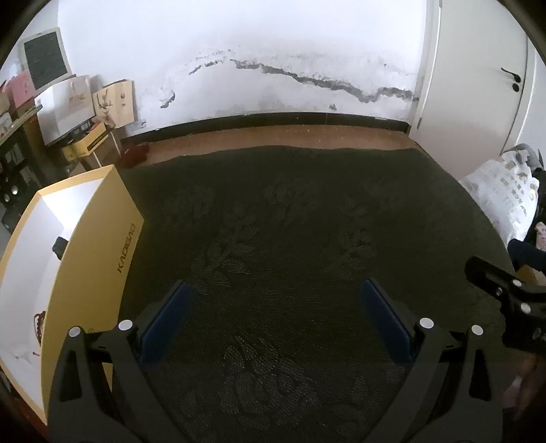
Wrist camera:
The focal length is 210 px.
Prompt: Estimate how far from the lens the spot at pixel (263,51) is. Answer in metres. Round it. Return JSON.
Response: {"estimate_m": 1.03}

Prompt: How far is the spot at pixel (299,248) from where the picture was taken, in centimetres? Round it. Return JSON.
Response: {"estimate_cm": 25}

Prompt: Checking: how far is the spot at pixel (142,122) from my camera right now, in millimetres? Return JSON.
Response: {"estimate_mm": 1254}

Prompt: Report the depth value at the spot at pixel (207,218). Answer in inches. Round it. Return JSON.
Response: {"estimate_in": 11}

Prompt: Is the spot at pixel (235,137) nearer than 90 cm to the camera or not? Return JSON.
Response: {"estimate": false}

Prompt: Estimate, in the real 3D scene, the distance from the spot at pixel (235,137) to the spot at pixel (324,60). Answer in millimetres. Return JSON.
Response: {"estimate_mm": 849}

